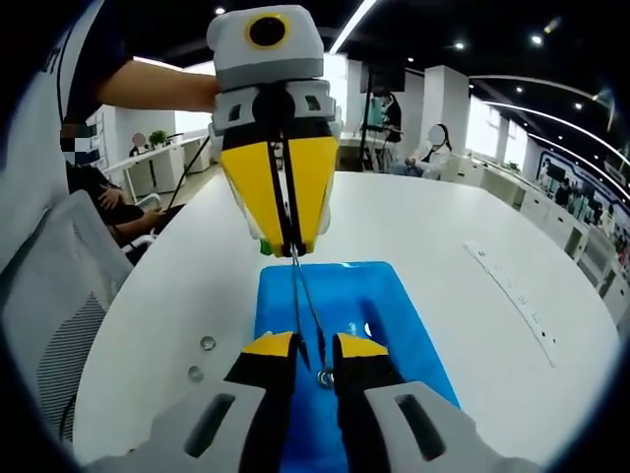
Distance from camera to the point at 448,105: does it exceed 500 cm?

nope

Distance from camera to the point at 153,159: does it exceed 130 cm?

yep

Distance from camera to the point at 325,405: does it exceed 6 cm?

yep

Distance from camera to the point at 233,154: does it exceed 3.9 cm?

yep

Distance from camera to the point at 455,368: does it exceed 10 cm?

yep

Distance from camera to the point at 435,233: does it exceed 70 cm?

nope

